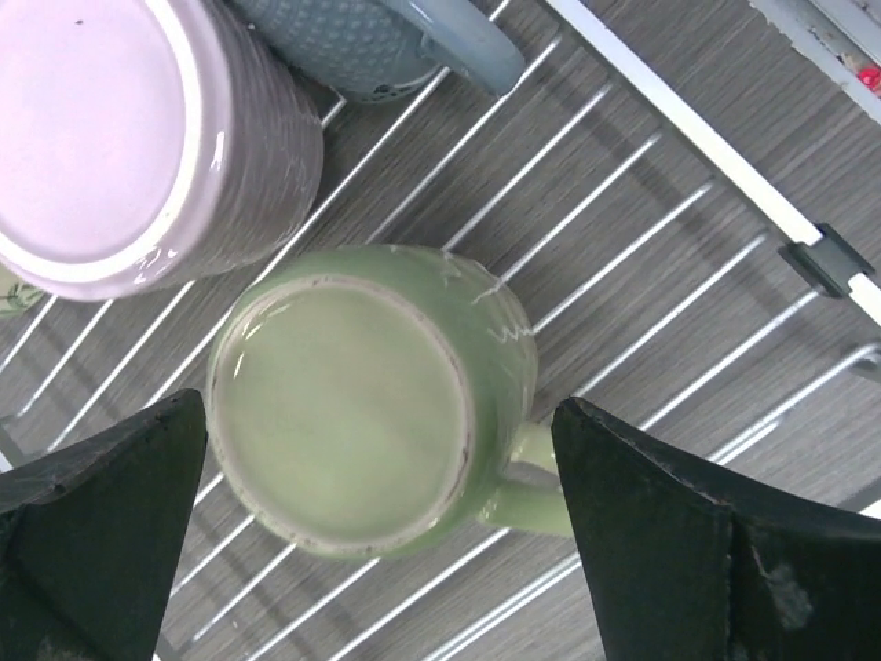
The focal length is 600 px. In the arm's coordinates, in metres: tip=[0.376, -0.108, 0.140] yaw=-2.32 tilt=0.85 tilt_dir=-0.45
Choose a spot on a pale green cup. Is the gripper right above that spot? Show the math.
Pale green cup: pixel (369, 386)
Going straight down, the gripper lands at: (377, 410)
Gap right in the image: about 0.000 m
Gap up in the image: about 0.006 m
Image right, in the arm's axes = (cos(yaw), sin(yaw)) = (cos(-2.32), sin(-2.32)) = (-0.681, -0.732)
Image up, in the arm's axes = (-sin(yaw), cos(yaw)) = (0.732, -0.681)
Move = gap right * image right + gap up * image up = 0.000 * (-0.681, -0.732) + 0.006 * (0.732, -0.681) = (0.004, -0.004) m
Goal = tip + move = (0.376, -0.108) + (0.004, -0.004) = (0.380, -0.112) m
Length of the move = sqrt(0.004^2 + (-0.004)^2) = 0.006 m
Lined up (within 0.02 m)? 0.006 < 0.02, so yes
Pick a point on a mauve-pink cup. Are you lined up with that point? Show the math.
Mauve-pink cup: pixel (119, 117)
Going straight down, the gripper lands at: (377, 410)
Gap right in the image: about -0.073 m
Gap up in the image: about 0.077 m
Image right, in the arm's axes = (cos(yaw), sin(yaw)) = (cos(-2.32), sin(-2.32)) = (-0.681, -0.732)
Image up, in the arm's axes = (-sin(yaw), cos(yaw)) = (0.732, -0.681)
Move = gap right * image right + gap up * image up = -0.073 * (-0.681, -0.732) + 0.077 * (0.732, -0.681) = (0.106, 0.001) m
Goal = tip + move = (0.376, -0.108) + (0.106, 0.001) = (0.482, -0.107) m
Length of the move = sqrt(0.106^2 + 0.001^2) = 0.106 m
Lined up (within 0.02 m)? 0.106 >= 0.02, so no
